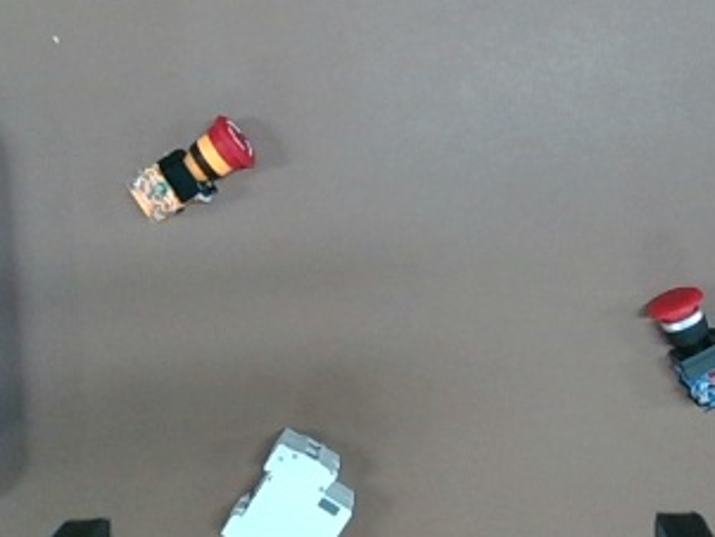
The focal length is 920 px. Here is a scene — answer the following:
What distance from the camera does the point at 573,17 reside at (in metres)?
0.601

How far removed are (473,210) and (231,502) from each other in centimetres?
26.2

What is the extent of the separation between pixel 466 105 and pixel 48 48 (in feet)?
0.923

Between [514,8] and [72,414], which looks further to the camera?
[72,414]

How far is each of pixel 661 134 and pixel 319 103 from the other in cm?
23.4

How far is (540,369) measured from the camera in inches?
24.99

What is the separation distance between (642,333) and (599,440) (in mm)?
81

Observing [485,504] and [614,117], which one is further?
[485,504]

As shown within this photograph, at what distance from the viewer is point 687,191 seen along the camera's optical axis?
612 mm

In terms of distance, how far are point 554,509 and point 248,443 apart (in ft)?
0.716

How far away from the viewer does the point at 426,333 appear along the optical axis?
63.6 centimetres

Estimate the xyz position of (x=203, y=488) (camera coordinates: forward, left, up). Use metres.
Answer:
(0.659, 0.105, -0.150)

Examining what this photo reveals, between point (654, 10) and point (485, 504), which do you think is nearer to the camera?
point (654, 10)

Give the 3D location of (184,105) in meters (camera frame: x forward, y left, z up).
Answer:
(0.623, 0.115, 0.110)

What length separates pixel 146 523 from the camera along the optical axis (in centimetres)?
66.5

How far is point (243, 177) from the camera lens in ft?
2.059

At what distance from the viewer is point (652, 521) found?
64.6 centimetres

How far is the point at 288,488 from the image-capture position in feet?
2.024

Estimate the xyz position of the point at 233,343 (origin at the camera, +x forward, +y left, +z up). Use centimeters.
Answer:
(64.4, 8.3, -5.0)

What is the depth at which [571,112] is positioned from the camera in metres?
0.610

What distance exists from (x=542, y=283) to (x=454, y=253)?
64mm
